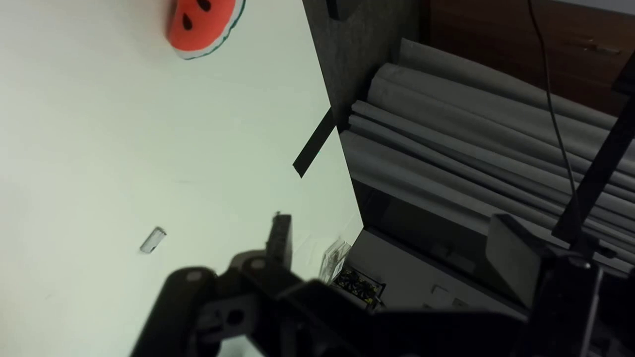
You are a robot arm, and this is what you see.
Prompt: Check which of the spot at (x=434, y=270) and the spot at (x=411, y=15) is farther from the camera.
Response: the spot at (x=434, y=270)

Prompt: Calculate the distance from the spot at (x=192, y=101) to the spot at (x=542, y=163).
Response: 2.78 meters

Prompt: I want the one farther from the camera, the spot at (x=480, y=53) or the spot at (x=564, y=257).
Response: the spot at (x=480, y=53)

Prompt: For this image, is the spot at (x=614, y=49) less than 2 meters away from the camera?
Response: no

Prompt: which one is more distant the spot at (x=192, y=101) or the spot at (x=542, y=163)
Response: the spot at (x=542, y=163)

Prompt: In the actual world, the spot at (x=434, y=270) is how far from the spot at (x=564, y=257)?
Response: 3.98 meters

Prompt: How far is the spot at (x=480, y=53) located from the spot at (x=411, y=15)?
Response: 0.68 meters

